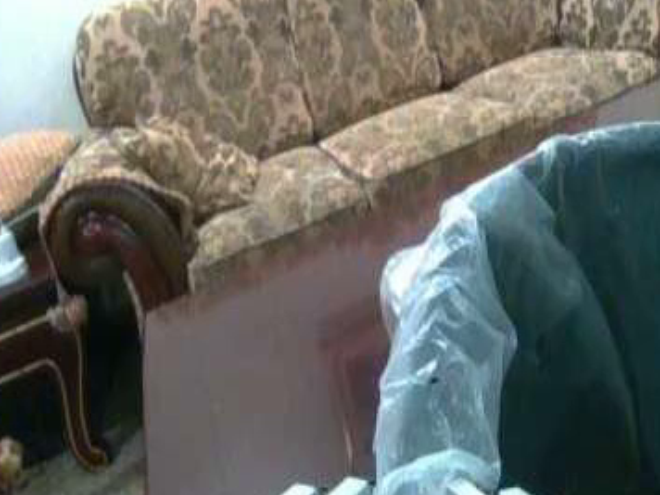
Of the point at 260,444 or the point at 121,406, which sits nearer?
the point at 260,444

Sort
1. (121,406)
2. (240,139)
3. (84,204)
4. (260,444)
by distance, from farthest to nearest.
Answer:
(240,139), (121,406), (84,204), (260,444)

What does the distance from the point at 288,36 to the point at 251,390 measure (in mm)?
1581

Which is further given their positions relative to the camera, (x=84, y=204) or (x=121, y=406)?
(x=121, y=406)

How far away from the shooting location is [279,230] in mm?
1791

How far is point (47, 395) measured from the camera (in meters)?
1.872

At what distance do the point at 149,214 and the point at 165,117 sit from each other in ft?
1.811

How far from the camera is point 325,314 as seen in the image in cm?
109.2

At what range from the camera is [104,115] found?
222.0cm

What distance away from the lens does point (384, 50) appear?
2.404m

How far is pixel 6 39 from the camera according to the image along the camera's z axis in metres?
2.383

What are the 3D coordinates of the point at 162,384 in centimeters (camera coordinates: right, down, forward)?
(-29.7, 18.4, 109.0)

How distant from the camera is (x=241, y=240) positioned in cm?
178.3

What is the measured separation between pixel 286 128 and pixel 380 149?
19.88 inches

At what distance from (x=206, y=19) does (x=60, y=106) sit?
2.240 ft

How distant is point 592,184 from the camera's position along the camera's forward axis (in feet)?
0.945

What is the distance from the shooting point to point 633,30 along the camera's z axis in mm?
2147

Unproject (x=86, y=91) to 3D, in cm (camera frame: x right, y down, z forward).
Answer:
(-86.5, -41.5, 221.8)

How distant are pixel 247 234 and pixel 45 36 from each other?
1207 mm

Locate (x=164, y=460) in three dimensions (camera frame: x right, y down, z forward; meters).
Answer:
(-0.247, 0.240, 0.912)

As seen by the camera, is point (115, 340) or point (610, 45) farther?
point (610, 45)

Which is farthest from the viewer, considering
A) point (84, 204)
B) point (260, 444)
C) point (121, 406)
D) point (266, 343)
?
point (121, 406)

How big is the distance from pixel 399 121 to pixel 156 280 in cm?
93.7
